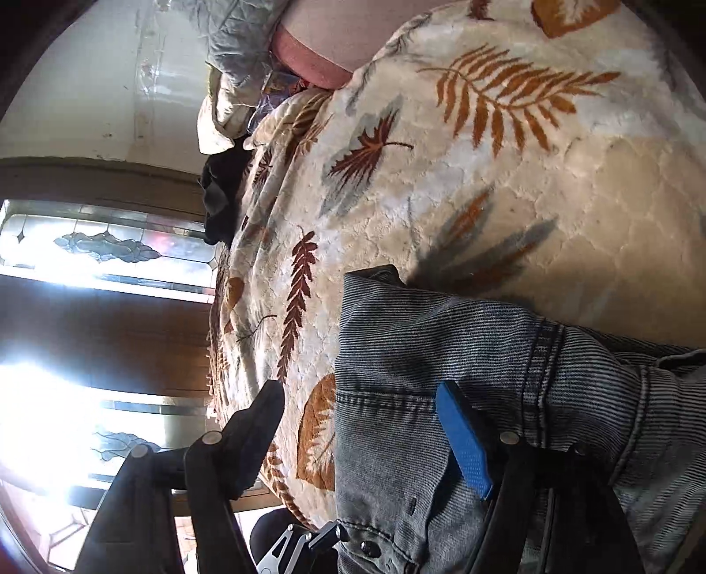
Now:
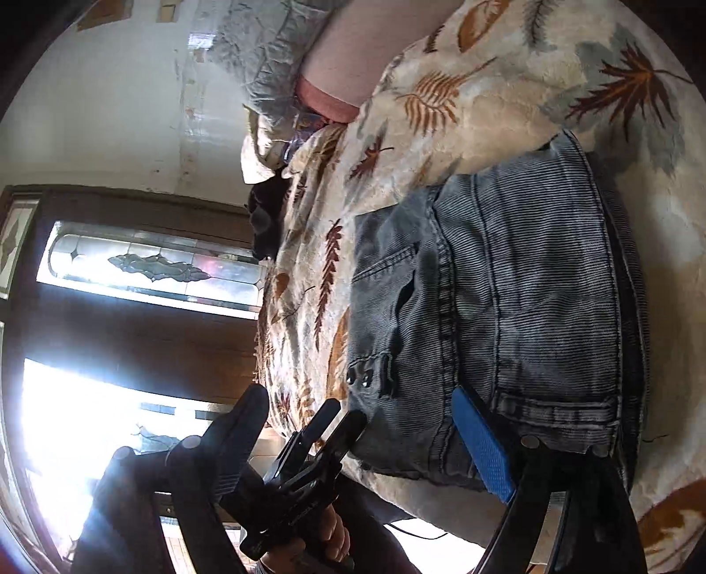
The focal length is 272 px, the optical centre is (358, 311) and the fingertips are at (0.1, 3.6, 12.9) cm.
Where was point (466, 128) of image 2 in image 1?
[573, 174]
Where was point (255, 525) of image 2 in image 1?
out of view
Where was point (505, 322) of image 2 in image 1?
out of view
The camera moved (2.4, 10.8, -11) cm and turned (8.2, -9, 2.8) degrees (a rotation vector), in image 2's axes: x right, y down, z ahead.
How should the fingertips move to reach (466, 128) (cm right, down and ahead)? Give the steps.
Match in image 1: (573, 174)
Lens distortion: too large to triangulate
Estimated depth ~ 19.6 cm
Right of the camera ~ 10.1 cm
Down from the camera ~ -17.0 cm
Offset = (right, down, depth) - fingertips = (10.1, -17.0, 19.6) - (0.1, 3.6, 12.9) = (10.0, -20.6, 6.7) cm
Would the fingertips close on that exact spot? no
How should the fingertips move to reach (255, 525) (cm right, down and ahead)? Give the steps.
Match in image 1: out of view, so can't triangulate
Estimated depth ~ 15.1 cm
Right of the camera ~ -8.0 cm
Down from the camera ~ 16.6 cm
Offset = (right, down, depth) - fingertips = (-8.0, 16.6, 15.1) - (0.1, 3.6, 12.9) = (-8.1, 13.0, 2.2) cm
Would the fingertips close on that exact spot? no
